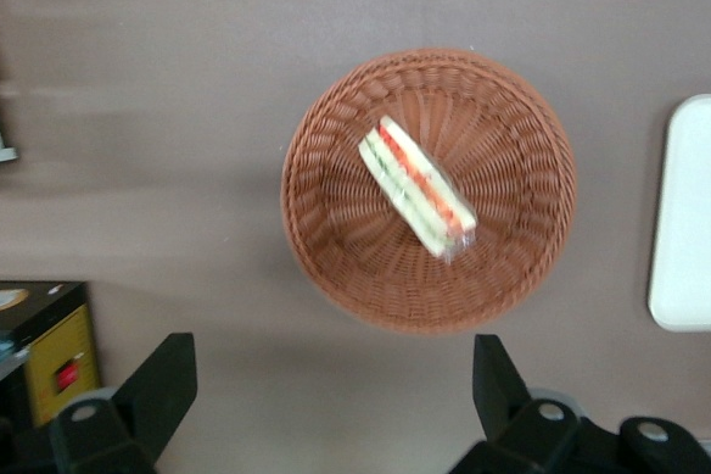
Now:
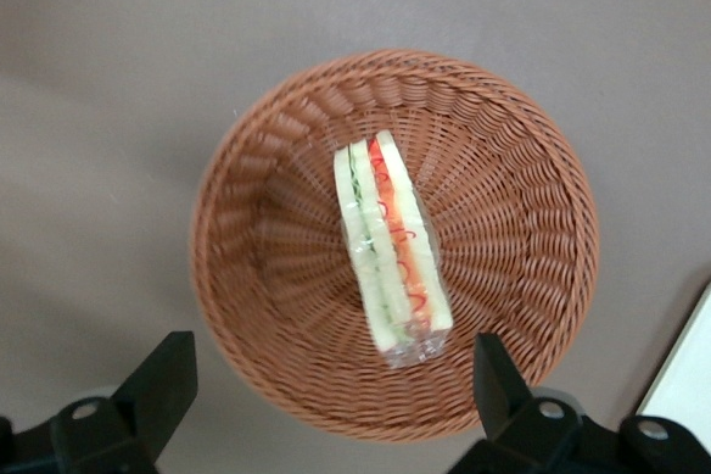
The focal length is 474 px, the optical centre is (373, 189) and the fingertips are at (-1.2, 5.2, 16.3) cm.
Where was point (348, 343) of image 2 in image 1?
[423, 270]
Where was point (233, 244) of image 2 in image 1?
[317, 235]
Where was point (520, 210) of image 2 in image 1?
[504, 128]
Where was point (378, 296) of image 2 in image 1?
[422, 224]
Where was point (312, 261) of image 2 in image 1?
[373, 226]
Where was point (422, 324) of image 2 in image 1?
[456, 229]
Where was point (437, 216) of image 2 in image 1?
[446, 158]
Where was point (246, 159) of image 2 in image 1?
[303, 175]
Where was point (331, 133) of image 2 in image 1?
[350, 133]
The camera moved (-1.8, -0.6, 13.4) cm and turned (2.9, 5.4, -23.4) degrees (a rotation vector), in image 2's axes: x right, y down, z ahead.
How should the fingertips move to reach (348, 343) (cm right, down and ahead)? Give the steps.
In image 1: (423, 270)
Lens distortion: small
With the camera's turn undone = (423, 270) rotated by (-2.9, -5.4, 23.4) degrees = (338, 298)
Parallax in y = 298 - 343 = -45 px
Pixels from centre = 298 - 189 = 109 px
Depth = (focal length * move down - pixels from centre * move ahead) / parallax = (474 * (-0.6) - 109 * 13.4) / (-45) = (-284.4 - 1460.6) / (-45) = -1745 / (-45) = 38.8 cm
Right of the camera = (x - centre x) * depth / focal length = (348 - 373) * 38.8 / 474 = -2.0 cm
Down from the camera = (y - centre y) * depth / focal length = (343 - 189) * 38.8 / 474 = 12.6 cm
From the fingertips = (right, down, depth) - fingertips = (-2.0, 12.6, 38.8) - (-1.2, 5.2, 16.3) = (-0.8, 7.4, 22.5) cm
Between the fingers? no
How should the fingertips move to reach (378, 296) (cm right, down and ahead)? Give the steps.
In image 1: (422, 224)
Lens distortion: small
With the camera's turn undone = (422, 224) rotated by (-2.9, -5.4, 23.4) degrees = (356, 255)
Parallax in y = 255 - 296 = -41 px
Pixels from centre = 255 - 189 = 66 px
Depth = (focal length * move down - pixels from centre * move ahead) / parallax = (474 * (-0.6) - 66 * 13.4) / (-41) = (-284.4 - 884.4) / (-41) = -1168.8 / (-41) = 28.5 cm
Right of the camera = (x - centre x) * depth / focal length = (378 - 373) * 28.5 / 474 = 0.3 cm
Down from the camera = (y - centre y) * depth / focal length = (296 - 189) * 28.5 / 474 = 6.4 cm
From the fingertips = (right, down, depth) - fingertips = (0.3, 6.4, 28.5) - (-1.2, 5.2, 16.3) = (1.5, 1.2, 12.2) cm
Between the fingers? no
